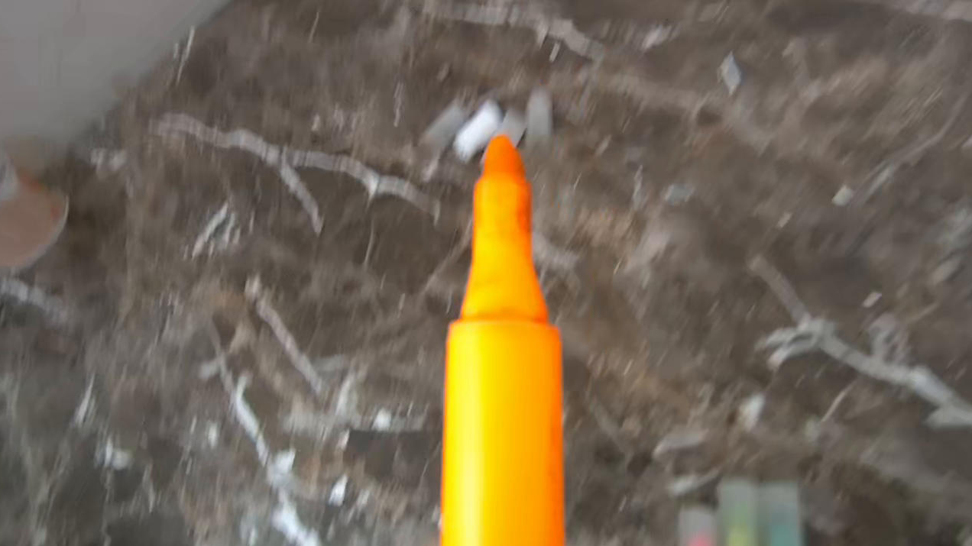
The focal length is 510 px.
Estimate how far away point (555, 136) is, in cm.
33.0
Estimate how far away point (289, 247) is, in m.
0.346
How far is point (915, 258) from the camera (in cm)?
24.4
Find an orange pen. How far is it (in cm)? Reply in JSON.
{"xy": [499, 468], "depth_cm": 6.1}
